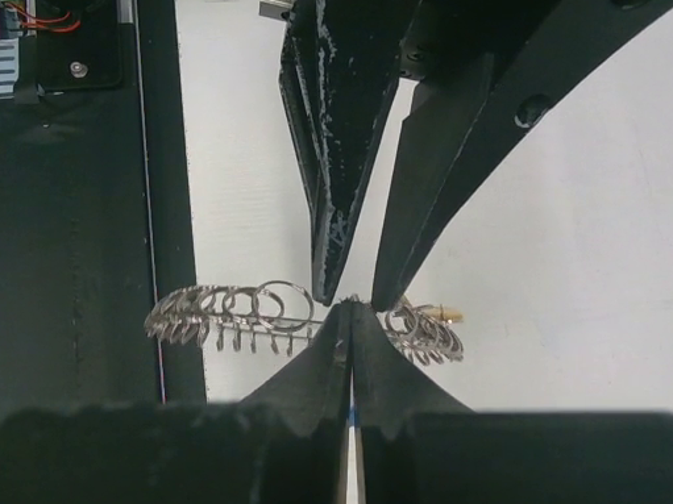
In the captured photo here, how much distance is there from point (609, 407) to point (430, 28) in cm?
44.4

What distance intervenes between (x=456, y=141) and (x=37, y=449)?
0.118 m

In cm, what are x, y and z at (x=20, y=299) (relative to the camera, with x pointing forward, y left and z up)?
(42.2, 25.5, -3.8)

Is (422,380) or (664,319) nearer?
(422,380)

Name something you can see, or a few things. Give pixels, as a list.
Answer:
- keyring [229,315]

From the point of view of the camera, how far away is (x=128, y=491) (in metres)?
0.031

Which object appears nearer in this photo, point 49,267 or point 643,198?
point 49,267

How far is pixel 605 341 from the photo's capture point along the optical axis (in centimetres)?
46.8

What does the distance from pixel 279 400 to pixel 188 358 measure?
1.232ft

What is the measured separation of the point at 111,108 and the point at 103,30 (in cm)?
7.3

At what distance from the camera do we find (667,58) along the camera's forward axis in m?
0.534

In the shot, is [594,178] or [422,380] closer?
[422,380]

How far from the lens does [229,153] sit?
0.466 metres

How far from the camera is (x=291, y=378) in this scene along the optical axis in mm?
91

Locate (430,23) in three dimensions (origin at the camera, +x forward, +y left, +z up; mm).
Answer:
(130, -24, 58)

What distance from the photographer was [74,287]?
428 mm

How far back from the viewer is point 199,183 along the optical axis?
18.03 inches

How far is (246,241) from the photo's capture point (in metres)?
0.452
